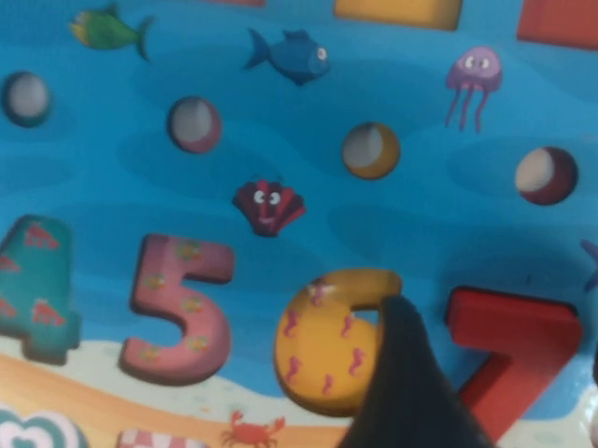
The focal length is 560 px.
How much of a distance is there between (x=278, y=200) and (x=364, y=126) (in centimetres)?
2.6

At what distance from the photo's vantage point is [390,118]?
0.123 metres

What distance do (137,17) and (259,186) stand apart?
4.6 cm

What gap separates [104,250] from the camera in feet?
0.462

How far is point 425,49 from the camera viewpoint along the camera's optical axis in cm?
11.9

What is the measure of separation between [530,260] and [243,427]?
8.1 centimetres

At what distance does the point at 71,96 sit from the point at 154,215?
33 mm

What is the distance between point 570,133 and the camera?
11.8 centimetres

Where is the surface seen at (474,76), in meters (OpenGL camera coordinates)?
(0.038, 0.032, -0.118)

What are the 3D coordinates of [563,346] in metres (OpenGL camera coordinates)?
(0.059, -0.025, -0.123)

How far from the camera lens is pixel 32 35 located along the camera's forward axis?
130mm

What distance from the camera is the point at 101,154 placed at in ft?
0.442

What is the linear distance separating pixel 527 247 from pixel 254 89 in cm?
7.0

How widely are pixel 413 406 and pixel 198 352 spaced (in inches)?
3.21

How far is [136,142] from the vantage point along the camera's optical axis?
133 mm

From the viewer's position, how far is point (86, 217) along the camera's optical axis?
13.9cm

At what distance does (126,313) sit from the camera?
144 mm

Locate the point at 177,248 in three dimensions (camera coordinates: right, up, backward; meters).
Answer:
(-0.028, -0.004, -0.138)
